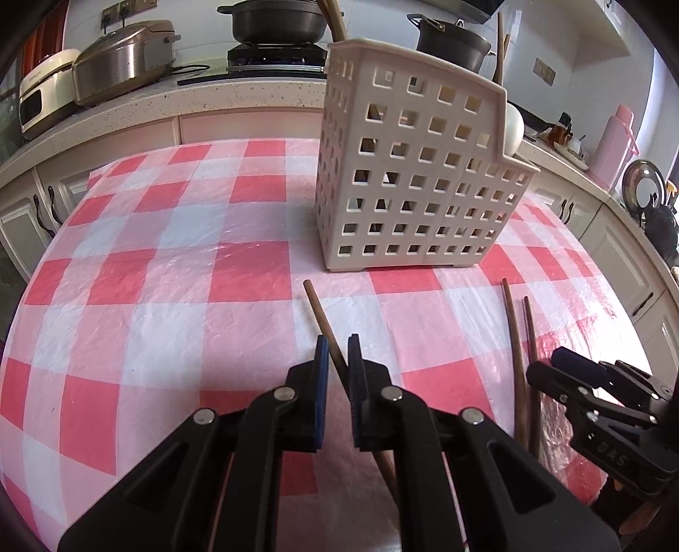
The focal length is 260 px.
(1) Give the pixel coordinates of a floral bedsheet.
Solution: no floral bedsheet visible
(2) I need to know: is the beige perforated utensil basket located at (407,178) over 20 centimetres from the camera?
Solution: no
(3) Now find how far the point at (439,283) is from the point at (340,186). Round it. Don't use digits.
Solution: eleven centimetres
(4) how far between the point at (323,236) and the point at (482,127)
Round it. Don't use digits.
Solution: thirteen centimetres
(5) Locate a single brown chopstick with one point.
Solution: (322,319)
